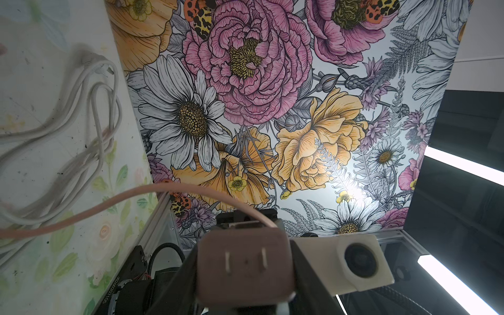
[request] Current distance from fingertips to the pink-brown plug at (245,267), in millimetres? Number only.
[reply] 22
